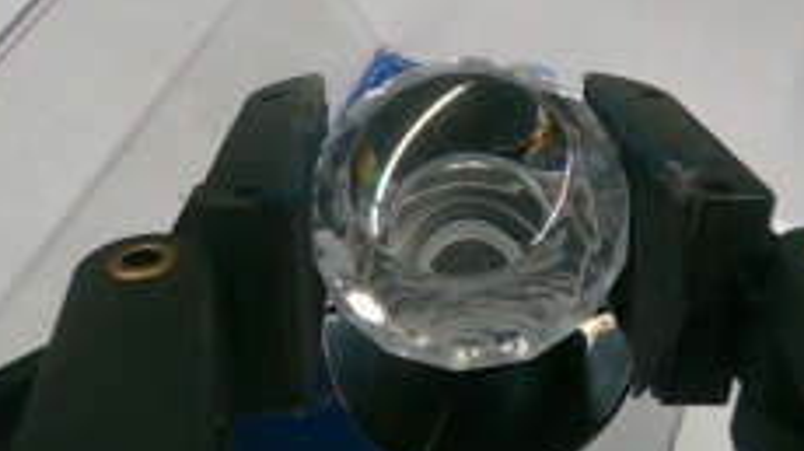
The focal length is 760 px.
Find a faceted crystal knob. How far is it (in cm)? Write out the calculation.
Location: (470, 183)
Edges: (471, 61), (471, 368)
Apparent span = 368 − 61 = 307 px
Physical span ≈ 3.7 cm
Depth = focal length × physical span / apparent span = 760 × 3.7 / 307 = 9.2 cm
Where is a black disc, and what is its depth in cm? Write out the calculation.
Location: (484, 424)
Edges: (344, 400), (620, 400)
Apparent span = 620 − 344 = 276 px
Physical span ≈ 3.8 cm
Depth = focal length × physical span / apparent span = 760 × 3.8 / 276 = 10.5 cm
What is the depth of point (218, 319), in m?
0.076
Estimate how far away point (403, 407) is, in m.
0.105
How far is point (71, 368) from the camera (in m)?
0.063
